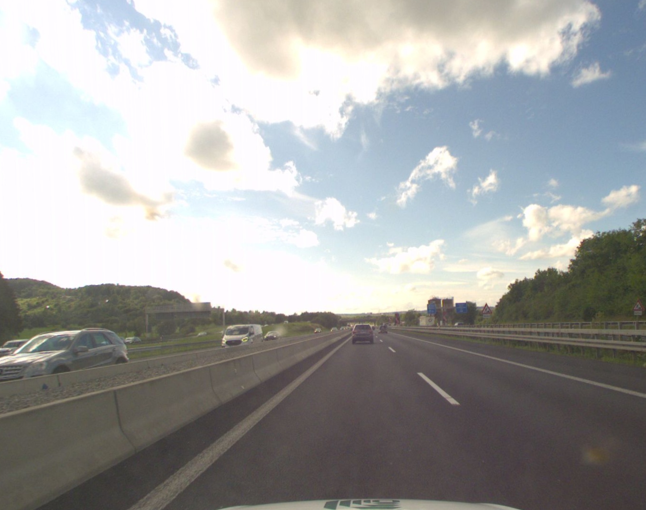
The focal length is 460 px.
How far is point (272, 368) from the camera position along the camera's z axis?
1446 cm

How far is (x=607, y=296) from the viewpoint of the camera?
55.1 metres

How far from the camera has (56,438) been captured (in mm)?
4520

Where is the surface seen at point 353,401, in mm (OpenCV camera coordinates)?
(646, 2945, 9098)

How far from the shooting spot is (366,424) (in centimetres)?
680

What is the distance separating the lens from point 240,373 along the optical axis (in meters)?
11.1

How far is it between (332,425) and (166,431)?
239 cm

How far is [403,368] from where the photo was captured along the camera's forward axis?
16.0 metres

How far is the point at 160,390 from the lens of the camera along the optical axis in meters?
6.89

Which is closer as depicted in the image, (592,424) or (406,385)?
(592,424)

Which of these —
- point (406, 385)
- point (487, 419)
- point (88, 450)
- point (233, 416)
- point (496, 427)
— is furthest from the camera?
point (406, 385)

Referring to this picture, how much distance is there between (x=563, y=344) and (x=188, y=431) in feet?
69.8

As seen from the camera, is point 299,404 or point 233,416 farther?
point 299,404

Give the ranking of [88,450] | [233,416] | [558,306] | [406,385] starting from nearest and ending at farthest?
1. [88,450]
2. [233,416]
3. [406,385]
4. [558,306]

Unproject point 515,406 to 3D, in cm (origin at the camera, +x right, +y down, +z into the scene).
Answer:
(349, 268, 786)

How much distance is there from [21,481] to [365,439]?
148 inches

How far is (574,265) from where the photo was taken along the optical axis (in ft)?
248

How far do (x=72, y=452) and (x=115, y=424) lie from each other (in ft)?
2.90

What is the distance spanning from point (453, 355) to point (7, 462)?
1973 cm

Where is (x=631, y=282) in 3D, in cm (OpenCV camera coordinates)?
(3426, 296, 4897)

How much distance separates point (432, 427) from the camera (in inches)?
256

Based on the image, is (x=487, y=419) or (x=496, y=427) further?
(x=487, y=419)

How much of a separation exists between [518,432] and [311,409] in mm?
3693
